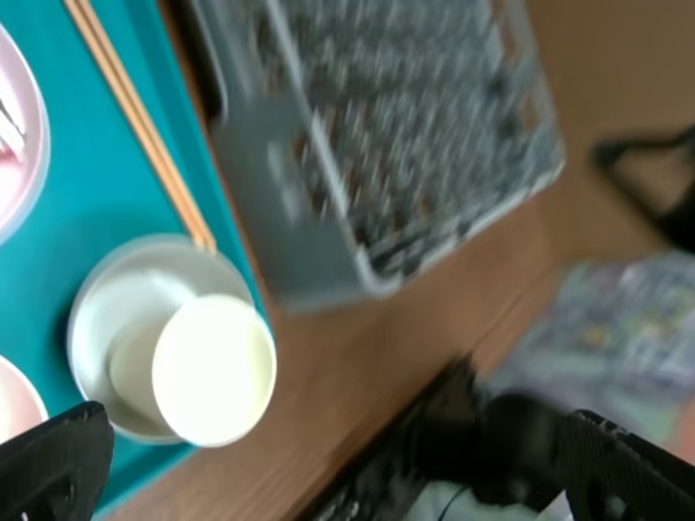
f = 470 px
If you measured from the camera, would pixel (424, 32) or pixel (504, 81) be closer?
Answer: Pixel (424, 32).
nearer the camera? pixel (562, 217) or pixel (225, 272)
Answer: Pixel (225, 272).
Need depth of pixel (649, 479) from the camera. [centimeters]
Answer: About 7.0 centimeters.
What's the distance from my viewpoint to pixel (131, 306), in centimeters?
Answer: About 30.2 centimeters.
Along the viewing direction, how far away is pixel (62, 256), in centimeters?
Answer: About 28.2 centimeters.
